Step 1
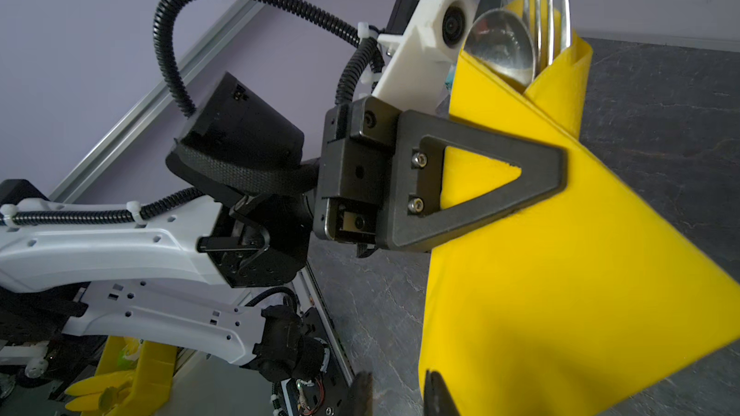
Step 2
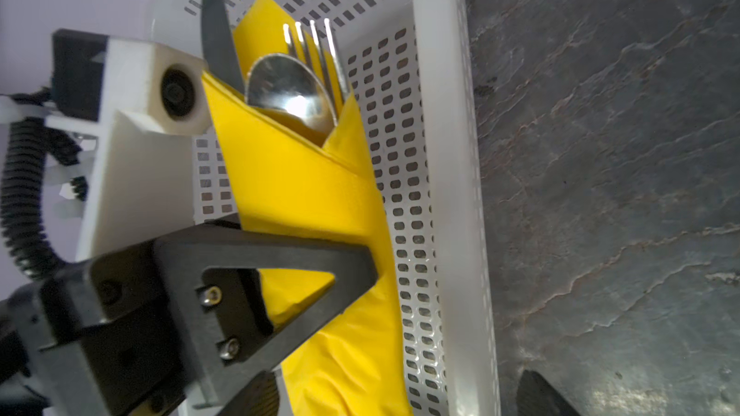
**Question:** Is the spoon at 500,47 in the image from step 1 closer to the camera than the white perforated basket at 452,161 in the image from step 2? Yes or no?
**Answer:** No

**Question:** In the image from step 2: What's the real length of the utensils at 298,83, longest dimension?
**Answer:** Approximately 1.2 inches

